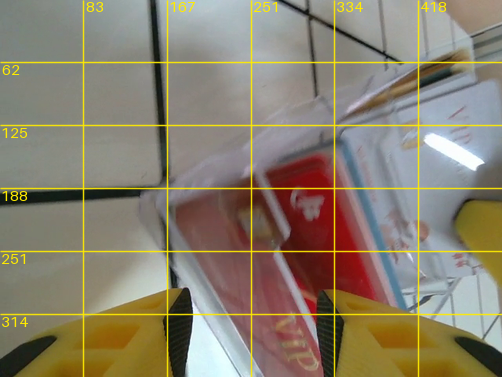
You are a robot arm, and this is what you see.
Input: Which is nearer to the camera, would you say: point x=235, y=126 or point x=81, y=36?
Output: Point x=81, y=36
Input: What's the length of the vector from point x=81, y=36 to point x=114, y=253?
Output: 72 mm
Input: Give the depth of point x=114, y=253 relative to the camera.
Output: 102 mm
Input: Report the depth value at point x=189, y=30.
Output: 128 mm
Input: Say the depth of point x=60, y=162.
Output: 94 mm
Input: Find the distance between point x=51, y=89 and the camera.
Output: 93 mm
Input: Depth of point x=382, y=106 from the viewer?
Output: 131 mm
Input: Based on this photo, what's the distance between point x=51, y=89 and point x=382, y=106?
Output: 123 mm
